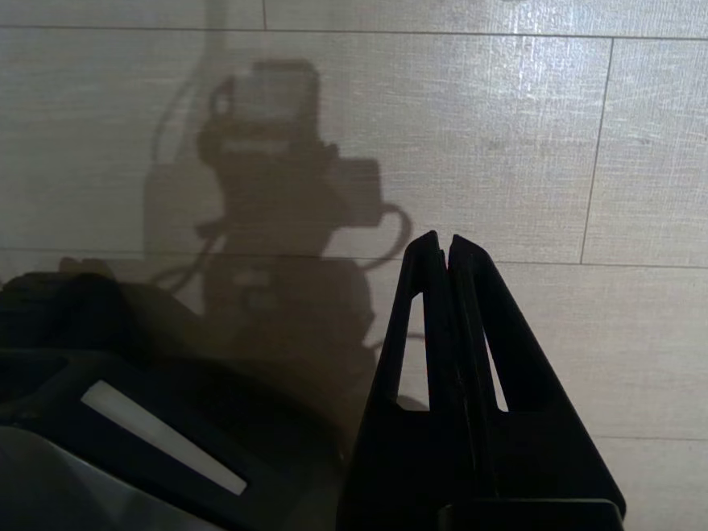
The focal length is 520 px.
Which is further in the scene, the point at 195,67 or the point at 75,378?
the point at 195,67

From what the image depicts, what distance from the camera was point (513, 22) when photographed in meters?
0.398

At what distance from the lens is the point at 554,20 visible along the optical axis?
15.48 inches

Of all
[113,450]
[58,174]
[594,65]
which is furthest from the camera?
[58,174]

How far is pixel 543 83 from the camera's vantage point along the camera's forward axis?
0.410 m

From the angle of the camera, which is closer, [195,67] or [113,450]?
[113,450]

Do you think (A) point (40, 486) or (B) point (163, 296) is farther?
(B) point (163, 296)

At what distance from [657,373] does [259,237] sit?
40.7cm

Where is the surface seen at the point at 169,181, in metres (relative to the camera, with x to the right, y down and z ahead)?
(-0.162, -0.075, 0.482)

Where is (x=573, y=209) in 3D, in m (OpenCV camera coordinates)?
(0.194, -0.050, 0.441)

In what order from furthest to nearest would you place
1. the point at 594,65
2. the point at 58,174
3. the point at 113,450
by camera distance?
the point at 58,174
the point at 594,65
the point at 113,450

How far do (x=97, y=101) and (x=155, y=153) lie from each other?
0.200ft

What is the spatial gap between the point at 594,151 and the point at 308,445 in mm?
382

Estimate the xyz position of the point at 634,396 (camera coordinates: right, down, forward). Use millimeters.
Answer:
(282, 132, 495)

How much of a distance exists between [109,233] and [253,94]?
192 mm

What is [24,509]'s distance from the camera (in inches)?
12.30

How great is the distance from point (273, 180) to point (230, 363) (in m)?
0.197

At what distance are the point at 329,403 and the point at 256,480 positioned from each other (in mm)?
184

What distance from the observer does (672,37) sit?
1.260 feet

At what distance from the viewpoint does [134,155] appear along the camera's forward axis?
478 millimetres

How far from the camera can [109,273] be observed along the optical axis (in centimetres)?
52.2

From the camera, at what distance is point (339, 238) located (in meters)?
0.480

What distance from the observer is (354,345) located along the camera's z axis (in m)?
0.515
